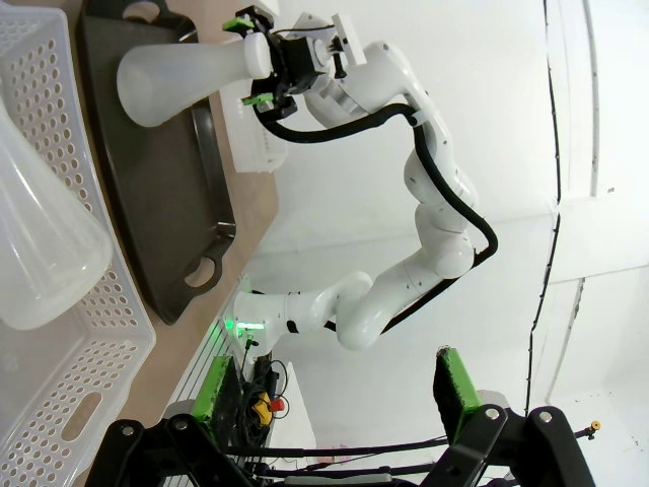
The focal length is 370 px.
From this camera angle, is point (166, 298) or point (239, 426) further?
point (239, 426)

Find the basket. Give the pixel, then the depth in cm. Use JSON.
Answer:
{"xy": [101, 336], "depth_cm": 29.3}

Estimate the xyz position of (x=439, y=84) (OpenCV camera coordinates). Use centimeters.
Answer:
(49.6, -70.3, 142.4)

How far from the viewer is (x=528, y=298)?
5.968ft

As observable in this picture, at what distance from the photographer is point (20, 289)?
17.2 centimetres

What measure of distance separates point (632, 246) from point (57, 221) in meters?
2.390

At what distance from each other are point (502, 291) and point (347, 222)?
0.926 meters

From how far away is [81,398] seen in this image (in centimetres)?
22.5

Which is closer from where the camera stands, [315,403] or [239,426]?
[239,426]

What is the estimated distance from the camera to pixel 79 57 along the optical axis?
281mm

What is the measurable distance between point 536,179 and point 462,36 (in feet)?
2.448

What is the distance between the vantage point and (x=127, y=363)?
265 millimetres

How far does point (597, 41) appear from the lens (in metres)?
1.178

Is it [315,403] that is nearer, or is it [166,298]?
[166,298]

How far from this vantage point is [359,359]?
2.095m

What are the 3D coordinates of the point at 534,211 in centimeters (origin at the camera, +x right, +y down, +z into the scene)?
(103.5, -18.0, 159.9)

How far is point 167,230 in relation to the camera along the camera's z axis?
462 mm

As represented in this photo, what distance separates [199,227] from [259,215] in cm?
32.2

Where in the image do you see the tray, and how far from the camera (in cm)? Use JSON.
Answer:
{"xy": [172, 202], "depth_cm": 48.3}
